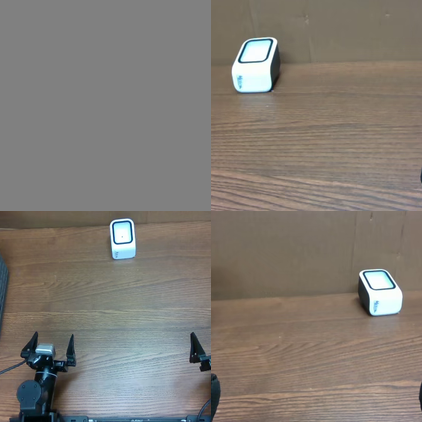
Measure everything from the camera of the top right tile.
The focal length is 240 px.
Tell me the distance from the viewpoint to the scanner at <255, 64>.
approximately 525 mm
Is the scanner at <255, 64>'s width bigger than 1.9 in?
yep
